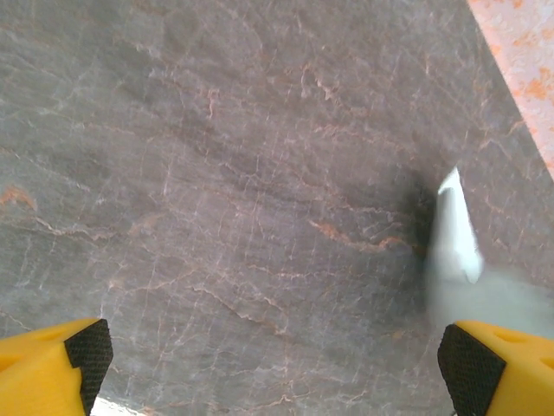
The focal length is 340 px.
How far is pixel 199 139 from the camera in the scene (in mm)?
255

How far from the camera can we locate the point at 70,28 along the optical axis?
20.9cm

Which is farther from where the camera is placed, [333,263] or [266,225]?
[333,263]

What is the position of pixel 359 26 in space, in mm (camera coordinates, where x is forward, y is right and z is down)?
(313, 81, -169)

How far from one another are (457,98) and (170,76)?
326mm

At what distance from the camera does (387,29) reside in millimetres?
330

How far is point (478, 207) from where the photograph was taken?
43.5cm

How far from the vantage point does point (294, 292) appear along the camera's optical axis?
12.27 inches

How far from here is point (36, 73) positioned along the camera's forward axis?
0.20m

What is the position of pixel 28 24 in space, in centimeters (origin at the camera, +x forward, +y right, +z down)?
(19.9, -14.4, -10.8)

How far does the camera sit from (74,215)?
0.22m

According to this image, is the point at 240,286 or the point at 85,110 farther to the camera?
the point at 240,286

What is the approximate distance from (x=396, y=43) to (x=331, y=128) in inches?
4.65

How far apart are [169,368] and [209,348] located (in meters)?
0.03

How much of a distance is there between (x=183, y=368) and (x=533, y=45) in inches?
19.72

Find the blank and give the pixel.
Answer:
(454, 234)

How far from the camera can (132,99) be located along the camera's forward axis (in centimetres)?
23.0

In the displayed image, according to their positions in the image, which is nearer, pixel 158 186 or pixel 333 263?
pixel 158 186
